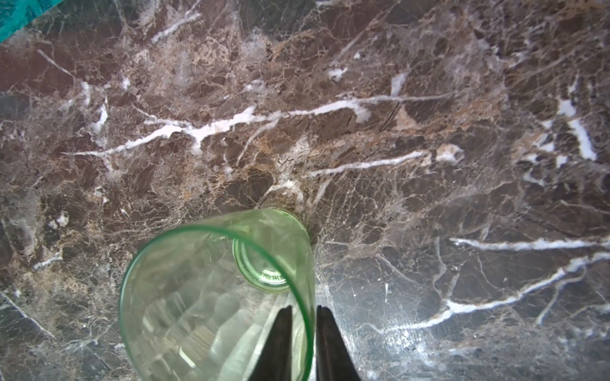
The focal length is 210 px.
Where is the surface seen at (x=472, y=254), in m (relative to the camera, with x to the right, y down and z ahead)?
(0.118, 0.038, 0.148)

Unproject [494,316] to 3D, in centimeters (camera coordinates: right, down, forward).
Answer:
(13.4, 7.9, 14.9)

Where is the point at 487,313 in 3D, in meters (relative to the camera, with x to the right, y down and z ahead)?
(0.130, 0.077, 0.150)

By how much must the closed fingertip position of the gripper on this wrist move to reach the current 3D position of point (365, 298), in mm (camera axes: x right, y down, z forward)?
(48, 23, 70)

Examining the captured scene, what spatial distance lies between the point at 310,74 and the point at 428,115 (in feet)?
0.28

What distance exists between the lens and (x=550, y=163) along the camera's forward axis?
134 mm

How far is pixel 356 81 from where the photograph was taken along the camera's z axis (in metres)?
0.15

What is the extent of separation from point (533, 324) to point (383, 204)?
0.12 meters

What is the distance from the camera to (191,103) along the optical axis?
176 millimetres

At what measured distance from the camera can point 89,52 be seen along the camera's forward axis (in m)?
0.19

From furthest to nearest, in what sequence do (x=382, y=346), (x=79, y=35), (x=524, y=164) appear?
(x=79, y=35) → (x=382, y=346) → (x=524, y=164)

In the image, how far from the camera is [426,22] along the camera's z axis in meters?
0.14

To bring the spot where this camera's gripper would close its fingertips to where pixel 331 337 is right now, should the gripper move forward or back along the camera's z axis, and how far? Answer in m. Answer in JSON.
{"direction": "back", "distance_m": 0.019}

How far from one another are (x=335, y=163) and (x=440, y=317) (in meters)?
0.13

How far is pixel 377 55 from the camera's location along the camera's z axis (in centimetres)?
14.7

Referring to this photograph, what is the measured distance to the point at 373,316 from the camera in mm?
165

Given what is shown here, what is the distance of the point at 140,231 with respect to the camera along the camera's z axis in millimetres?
199

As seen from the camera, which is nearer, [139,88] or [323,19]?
[323,19]

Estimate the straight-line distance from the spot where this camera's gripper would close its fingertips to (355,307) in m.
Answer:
0.09

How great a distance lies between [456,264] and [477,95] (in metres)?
0.11

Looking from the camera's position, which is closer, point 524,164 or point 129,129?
point 524,164

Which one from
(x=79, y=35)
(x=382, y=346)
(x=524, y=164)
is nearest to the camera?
(x=524, y=164)

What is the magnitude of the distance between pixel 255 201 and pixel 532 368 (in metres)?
0.23

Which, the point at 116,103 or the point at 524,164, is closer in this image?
the point at 524,164

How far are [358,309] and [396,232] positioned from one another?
0.210 feet

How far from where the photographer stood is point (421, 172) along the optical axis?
0.488 ft

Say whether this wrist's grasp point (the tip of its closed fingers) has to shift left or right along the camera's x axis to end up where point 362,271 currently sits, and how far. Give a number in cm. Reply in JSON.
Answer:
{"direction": "right", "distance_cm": 4.6}
